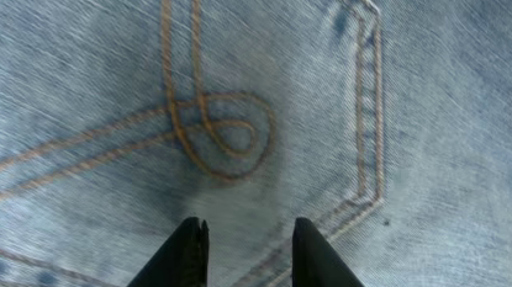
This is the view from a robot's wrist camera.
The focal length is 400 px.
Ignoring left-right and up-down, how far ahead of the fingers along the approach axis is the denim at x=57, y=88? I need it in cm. about 1.3 cm
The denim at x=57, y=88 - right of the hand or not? no
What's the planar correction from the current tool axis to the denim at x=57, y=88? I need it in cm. left 4.4 cm and up 3.3 cm
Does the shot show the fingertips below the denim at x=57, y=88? yes
